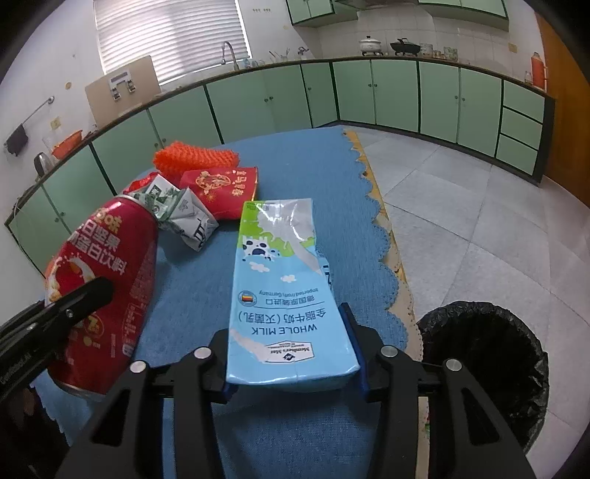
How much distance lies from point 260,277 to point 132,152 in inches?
61.72

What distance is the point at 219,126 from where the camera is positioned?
141.3 cm

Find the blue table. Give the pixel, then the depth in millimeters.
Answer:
[192, 295], 153 millimeters

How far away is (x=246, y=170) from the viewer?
23.2 cm

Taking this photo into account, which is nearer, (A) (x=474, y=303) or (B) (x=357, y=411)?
(B) (x=357, y=411)

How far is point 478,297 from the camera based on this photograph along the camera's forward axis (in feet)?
1.889

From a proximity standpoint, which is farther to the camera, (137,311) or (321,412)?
(137,311)

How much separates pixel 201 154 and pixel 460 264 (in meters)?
0.874

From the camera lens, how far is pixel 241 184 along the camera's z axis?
0.698 feet

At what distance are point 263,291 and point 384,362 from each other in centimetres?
6.1

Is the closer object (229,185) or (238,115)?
(229,185)

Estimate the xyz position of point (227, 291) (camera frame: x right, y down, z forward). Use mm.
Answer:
(-47, 28, 150)

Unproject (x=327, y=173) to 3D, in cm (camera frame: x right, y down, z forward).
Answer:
(3.4, -8.5, 23.4)

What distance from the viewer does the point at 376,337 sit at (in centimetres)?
8.5

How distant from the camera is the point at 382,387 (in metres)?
0.062

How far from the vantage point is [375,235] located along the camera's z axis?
15.7cm

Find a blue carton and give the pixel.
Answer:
[284, 295]

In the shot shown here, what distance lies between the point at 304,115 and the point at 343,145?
6.270 ft

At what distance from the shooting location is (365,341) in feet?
0.272

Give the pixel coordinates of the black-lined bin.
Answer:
(487, 369)
